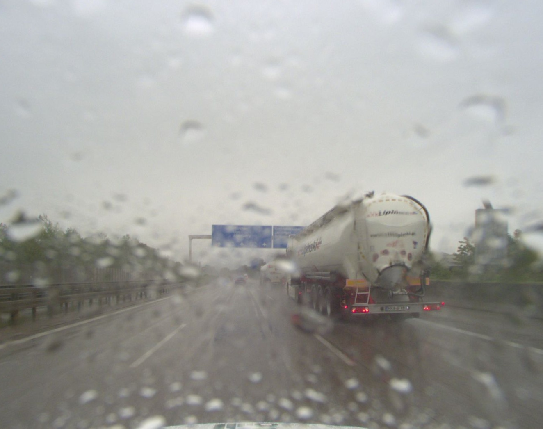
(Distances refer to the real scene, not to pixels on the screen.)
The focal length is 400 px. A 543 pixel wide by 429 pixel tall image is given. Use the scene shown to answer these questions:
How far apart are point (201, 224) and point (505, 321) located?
58.2m

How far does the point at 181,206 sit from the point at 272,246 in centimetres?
1636

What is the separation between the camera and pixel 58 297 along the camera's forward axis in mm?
15098

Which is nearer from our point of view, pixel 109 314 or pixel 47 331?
pixel 47 331

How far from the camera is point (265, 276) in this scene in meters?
48.0

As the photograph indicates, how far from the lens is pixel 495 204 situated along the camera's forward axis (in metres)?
18.4

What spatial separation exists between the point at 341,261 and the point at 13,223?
60.7 metres

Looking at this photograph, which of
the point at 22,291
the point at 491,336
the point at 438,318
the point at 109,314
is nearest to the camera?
the point at 491,336

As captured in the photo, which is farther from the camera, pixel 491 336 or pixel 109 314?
pixel 109 314

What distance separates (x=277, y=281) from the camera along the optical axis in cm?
4773

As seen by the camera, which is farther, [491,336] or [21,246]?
[21,246]

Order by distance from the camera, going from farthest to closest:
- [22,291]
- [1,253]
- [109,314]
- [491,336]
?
[1,253], [109,314], [22,291], [491,336]

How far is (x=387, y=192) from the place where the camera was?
10274mm

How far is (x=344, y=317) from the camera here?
990 centimetres

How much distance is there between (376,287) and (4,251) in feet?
166

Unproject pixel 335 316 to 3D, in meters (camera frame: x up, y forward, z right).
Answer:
(-2.58, 9.99, 1.58)

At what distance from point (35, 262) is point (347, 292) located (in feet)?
191

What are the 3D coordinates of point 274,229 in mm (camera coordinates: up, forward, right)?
(-2752, 66606, 303)

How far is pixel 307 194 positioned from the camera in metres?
66.7

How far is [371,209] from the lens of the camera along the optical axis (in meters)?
10.2

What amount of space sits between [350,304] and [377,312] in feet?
2.16

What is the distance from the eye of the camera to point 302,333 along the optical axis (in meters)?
9.89

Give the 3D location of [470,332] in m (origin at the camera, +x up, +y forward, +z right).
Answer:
(-2.93, 9.99, 4.89)
